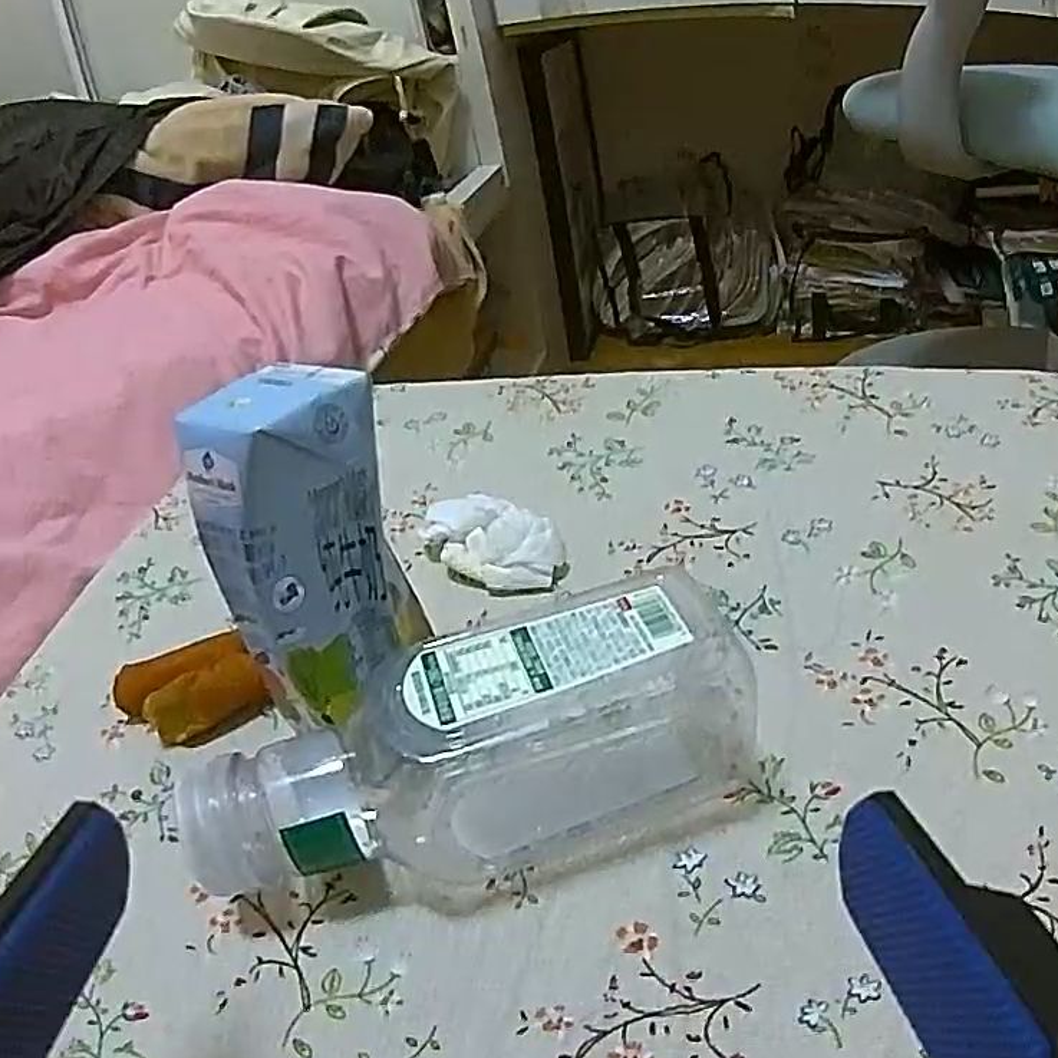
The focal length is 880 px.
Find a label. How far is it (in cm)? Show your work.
Location: (462, 679)
Opposite edges: (403, 699), (675, 610)
Size in the image = √((675 - 403)² + (699 - 610)²) = 286 px
Actual size ≈ 7.7 cm
Depth = focal length × actual size / size in the image = 880 × 7.7 / 286 = 23.7 cm
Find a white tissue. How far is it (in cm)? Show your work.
Location: (494, 543)
Opposite edges: (426, 518), (563, 570)
Size in the image = √((563 - 426)² + (570 - 518)²) = 147 px
Actual size ≈ 6.2 cm
Depth = focal length × actual size / size in the image = 880 × 6.2 / 147 = 37.1 cm
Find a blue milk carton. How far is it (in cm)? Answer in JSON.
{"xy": [279, 452], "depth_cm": 22.5}
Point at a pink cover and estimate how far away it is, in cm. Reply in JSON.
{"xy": [7, 452], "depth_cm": 44.6}
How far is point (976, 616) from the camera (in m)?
0.284
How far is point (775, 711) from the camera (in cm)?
27.4
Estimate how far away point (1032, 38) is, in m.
1.050
